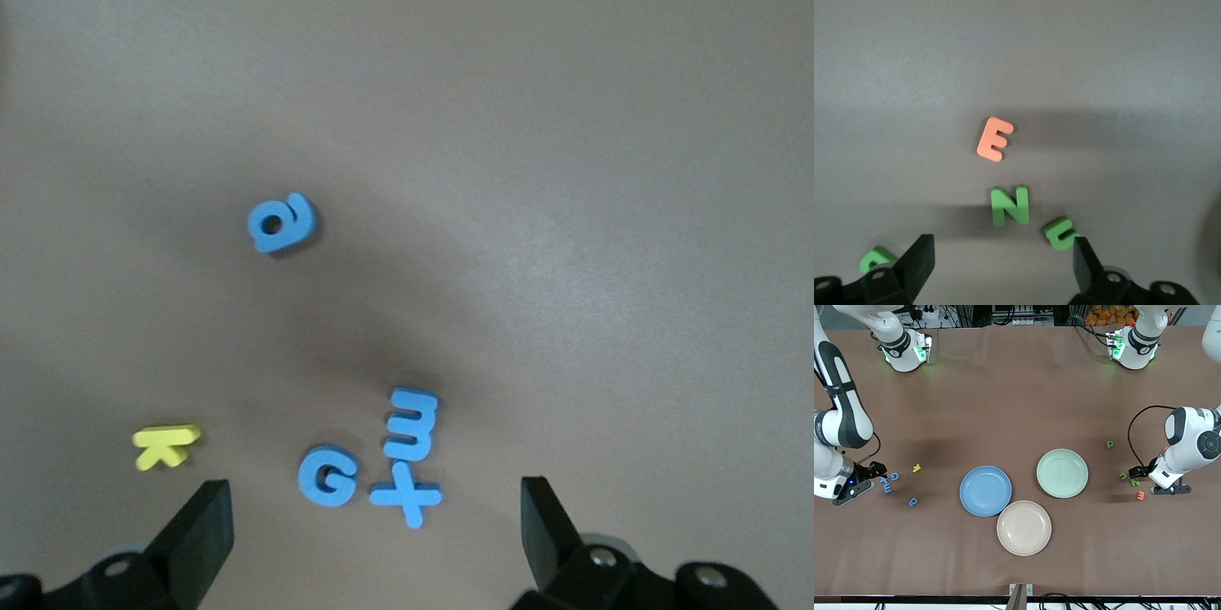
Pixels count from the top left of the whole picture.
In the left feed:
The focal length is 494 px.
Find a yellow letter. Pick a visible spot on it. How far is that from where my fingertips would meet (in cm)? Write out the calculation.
Where the fingertips would meet: pixel (377, 486), depth ≈ 16.4 cm
Yellow letter: pixel (166, 443), depth ≈ 26.2 cm
Ahead = object depth − fingertip depth = 26.2 − 16.4 = 9.8 cm
Right of the fingertips ≈ -12.0 cm
Down from the fingertips ≈ 1.4 cm
Distance = √(ahead² + right² + down²) = √(9.8² + (-12.0)² + 1.4²) = 15.6 cm
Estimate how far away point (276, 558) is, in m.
0.273
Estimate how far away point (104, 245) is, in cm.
25.9
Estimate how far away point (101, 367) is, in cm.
26.7
